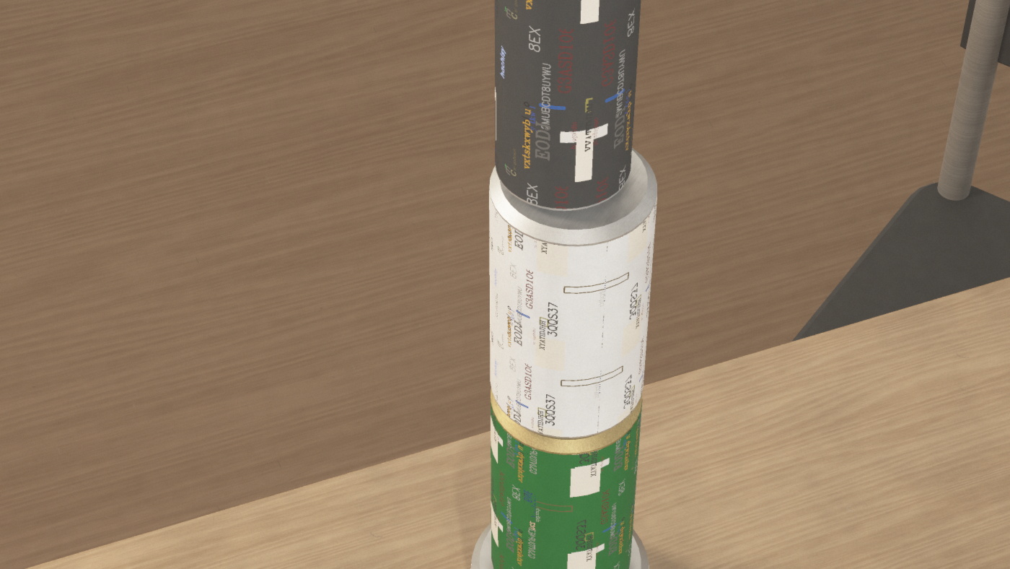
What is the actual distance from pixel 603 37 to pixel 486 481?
38.0cm

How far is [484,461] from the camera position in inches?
41.87

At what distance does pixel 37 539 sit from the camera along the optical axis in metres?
2.111

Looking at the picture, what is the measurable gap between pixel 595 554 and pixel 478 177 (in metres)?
1.595

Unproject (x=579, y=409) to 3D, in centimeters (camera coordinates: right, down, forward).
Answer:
(3.1, 5.2, 85.1)

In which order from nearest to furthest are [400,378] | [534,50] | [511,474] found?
[534,50] → [511,474] → [400,378]

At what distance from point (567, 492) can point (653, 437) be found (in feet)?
0.639

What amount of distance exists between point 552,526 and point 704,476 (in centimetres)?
17.3

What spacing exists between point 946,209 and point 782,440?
0.769 metres

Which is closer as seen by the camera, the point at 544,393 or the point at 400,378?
the point at 544,393

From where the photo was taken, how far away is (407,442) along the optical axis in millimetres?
2203

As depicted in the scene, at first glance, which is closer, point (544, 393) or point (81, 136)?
point (544, 393)

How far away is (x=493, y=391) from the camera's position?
0.877 m

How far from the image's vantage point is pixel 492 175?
809mm

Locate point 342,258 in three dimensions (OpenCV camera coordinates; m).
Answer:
(-0.190, -0.030, 2.399)

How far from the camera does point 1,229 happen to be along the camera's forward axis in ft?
7.983

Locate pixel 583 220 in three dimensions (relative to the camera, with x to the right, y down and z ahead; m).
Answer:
(0.030, -0.024, 0.786)

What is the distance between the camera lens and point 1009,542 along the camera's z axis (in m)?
1.027

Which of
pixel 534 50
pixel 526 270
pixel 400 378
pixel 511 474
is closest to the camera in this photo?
pixel 534 50

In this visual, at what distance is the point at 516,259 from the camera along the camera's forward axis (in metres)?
0.801

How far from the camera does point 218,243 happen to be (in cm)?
241.7

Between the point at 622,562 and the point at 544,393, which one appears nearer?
the point at 544,393

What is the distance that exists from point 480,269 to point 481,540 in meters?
1.409
